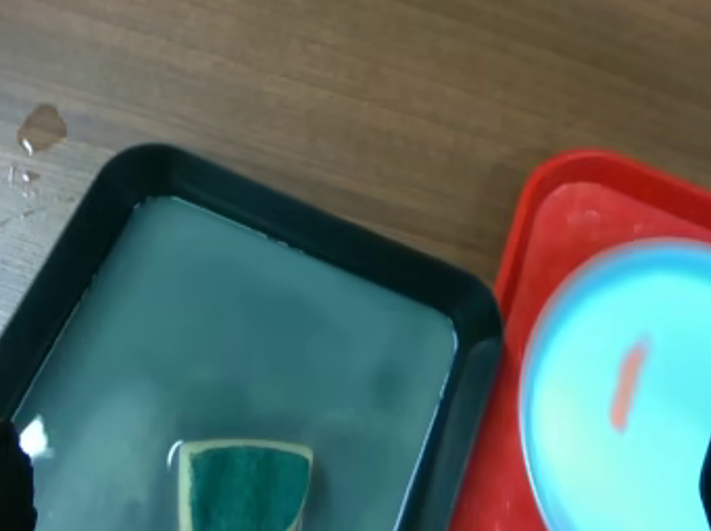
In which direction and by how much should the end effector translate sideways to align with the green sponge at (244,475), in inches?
1.9 in left.
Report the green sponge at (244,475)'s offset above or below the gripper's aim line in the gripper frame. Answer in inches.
5.3 in down.
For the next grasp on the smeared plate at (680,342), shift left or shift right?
Right.
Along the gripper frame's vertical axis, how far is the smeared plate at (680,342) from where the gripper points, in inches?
5.4 in down.
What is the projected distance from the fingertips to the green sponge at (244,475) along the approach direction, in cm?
12.2 cm.
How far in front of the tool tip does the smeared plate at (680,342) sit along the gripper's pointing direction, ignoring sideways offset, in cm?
21.2 cm.
